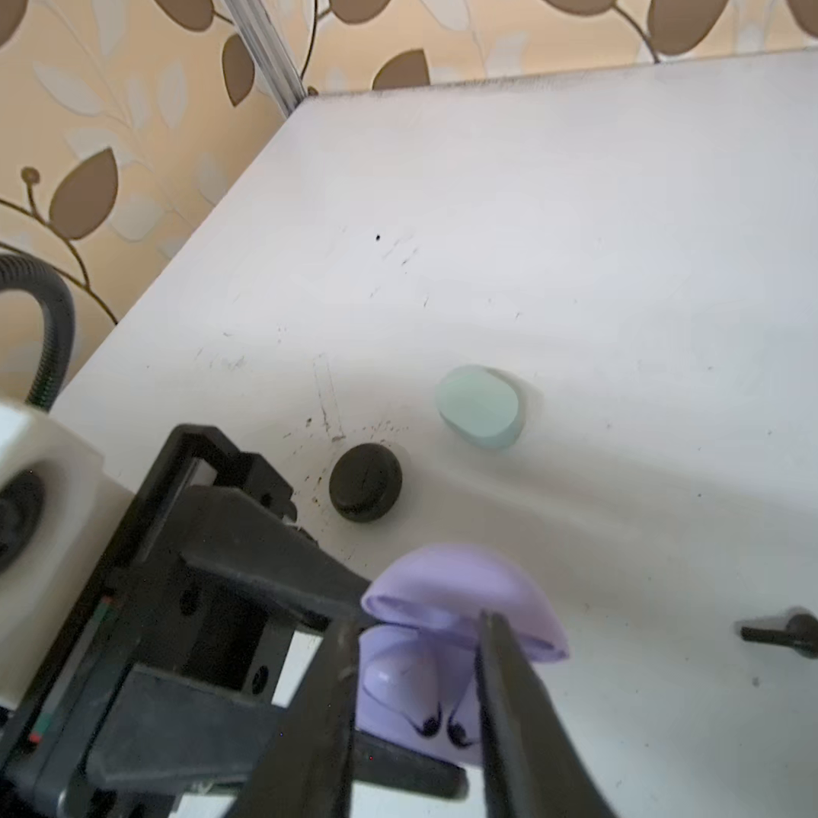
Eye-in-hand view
1. gripper aperture needed for the black case in centimeters? Roughly is fine. Digits only.
5
2. The black case and the table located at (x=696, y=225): which one is nearer to the camera?
black case
